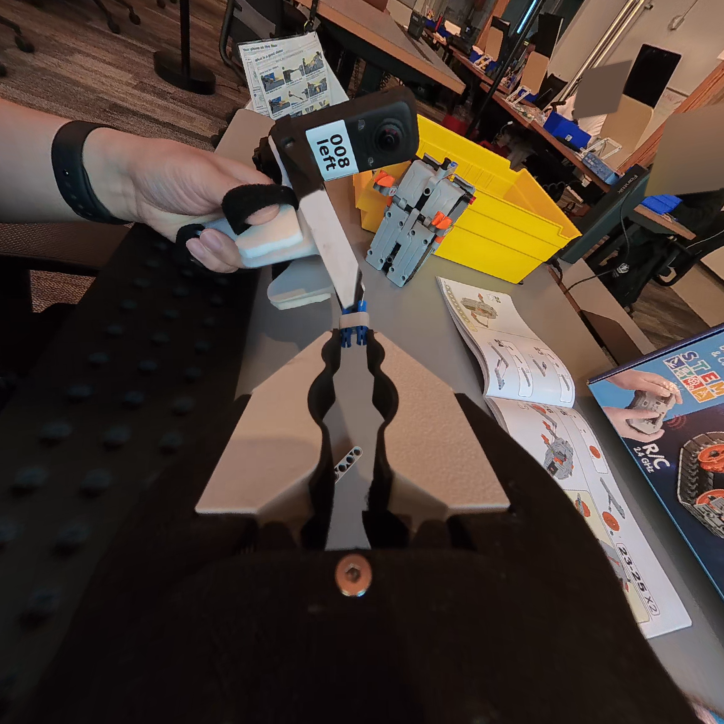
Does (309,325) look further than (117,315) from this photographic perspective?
Yes

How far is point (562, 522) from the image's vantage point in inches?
2.44

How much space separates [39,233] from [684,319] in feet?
16.391

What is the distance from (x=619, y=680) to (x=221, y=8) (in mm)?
5700

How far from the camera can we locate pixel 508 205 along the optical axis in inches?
14.94

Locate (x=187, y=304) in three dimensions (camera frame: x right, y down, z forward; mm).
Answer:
(-122, -40, 214)

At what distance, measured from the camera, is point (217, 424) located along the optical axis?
84mm

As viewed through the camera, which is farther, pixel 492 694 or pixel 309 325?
pixel 309 325

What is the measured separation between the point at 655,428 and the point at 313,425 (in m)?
0.368

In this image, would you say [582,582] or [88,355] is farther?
[88,355]

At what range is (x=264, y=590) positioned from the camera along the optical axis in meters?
0.049

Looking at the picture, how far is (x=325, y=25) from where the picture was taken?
1.154 meters

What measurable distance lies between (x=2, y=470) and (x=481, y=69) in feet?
16.092

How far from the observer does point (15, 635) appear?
0.351 feet

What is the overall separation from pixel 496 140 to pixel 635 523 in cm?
406.0

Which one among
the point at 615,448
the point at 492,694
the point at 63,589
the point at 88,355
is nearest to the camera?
the point at 492,694

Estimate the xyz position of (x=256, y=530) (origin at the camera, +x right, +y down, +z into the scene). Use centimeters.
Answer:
(-2.1, 3.4, 6.2)

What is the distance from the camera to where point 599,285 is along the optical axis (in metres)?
0.660

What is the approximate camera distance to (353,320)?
15.2cm

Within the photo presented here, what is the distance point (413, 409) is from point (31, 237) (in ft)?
1.447

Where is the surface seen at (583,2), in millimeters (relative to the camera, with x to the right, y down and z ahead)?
(3546, -5777, 4979)

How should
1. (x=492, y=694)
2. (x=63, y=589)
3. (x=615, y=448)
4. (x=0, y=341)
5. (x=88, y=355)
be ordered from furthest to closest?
(x=615, y=448) > (x=0, y=341) > (x=88, y=355) > (x=63, y=589) > (x=492, y=694)

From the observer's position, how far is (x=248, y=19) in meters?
1.500
